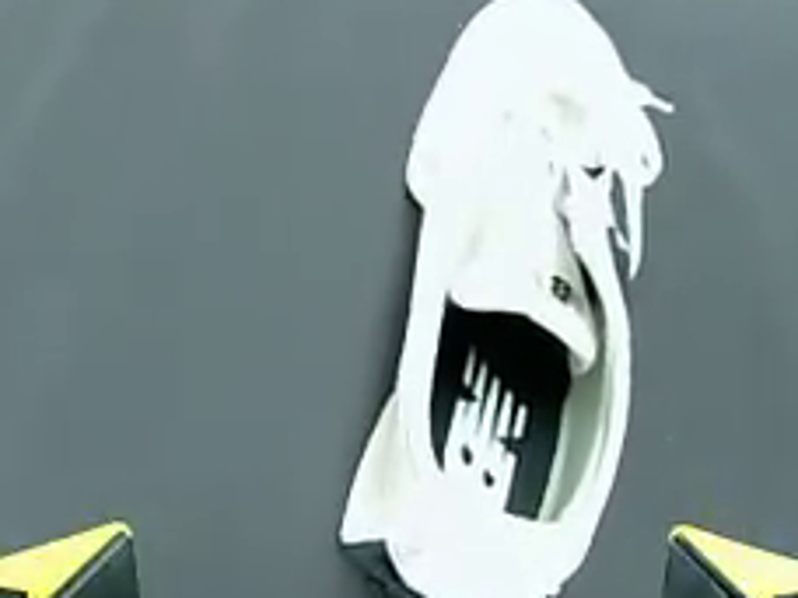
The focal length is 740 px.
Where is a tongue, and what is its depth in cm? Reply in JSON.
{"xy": [526, 271], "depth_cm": 24.0}
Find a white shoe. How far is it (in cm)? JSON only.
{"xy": [495, 452], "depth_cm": 26.9}
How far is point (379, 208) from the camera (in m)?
0.348
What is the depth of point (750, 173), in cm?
36.7
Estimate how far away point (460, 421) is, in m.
0.270
